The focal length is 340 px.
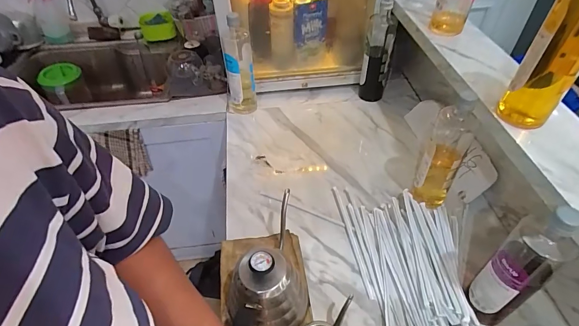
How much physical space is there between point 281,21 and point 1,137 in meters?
0.826

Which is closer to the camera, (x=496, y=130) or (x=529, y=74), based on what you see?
(x=529, y=74)

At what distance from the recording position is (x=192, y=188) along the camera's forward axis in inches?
44.51

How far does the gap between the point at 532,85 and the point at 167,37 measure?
120.1 centimetres

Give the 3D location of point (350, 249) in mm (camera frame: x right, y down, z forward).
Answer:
(121, 172, 670)

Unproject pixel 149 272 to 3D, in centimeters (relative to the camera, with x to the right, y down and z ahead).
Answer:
(-15.2, 11.9, 36.8)

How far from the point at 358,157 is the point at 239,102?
1.190ft

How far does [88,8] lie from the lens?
123.5 cm

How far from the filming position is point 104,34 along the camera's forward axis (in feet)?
4.226

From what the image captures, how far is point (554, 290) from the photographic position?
59.4 cm

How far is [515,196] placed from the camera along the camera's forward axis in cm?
66.3

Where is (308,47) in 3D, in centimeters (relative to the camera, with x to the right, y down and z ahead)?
(5.7, -34.2, 101.0)

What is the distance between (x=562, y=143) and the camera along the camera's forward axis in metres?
0.501

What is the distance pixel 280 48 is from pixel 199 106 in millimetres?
292

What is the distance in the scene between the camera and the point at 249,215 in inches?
28.92

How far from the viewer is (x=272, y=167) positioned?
83.5cm

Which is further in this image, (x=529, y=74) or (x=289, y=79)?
(x=289, y=79)

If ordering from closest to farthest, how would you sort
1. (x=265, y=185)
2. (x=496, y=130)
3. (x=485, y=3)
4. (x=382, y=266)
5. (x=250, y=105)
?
(x=496, y=130)
(x=382, y=266)
(x=265, y=185)
(x=250, y=105)
(x=485, y=3)

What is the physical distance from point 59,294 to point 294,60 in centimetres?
93.9

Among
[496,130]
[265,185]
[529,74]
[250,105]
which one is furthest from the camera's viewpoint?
[250,105]

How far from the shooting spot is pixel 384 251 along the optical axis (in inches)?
25.63

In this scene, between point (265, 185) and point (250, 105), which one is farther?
point (250, 105)

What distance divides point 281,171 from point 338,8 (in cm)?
54.5
